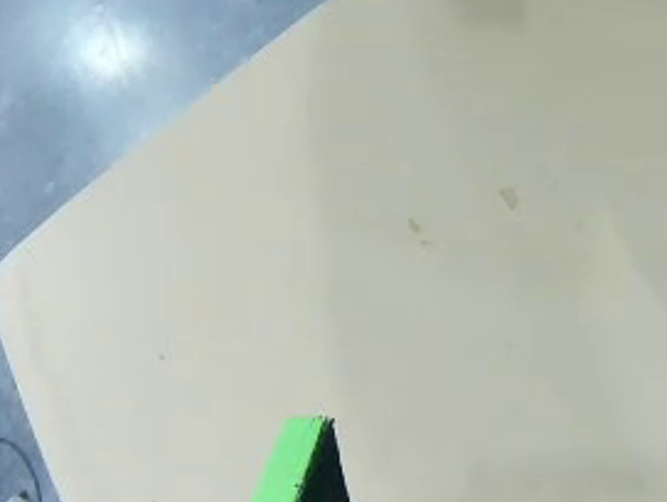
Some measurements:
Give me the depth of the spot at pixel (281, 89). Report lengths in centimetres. around 57 centimetres
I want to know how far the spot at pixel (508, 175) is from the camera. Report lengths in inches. around 19 inches
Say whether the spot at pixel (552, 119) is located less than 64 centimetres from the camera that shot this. yes
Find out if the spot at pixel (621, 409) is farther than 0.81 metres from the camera no
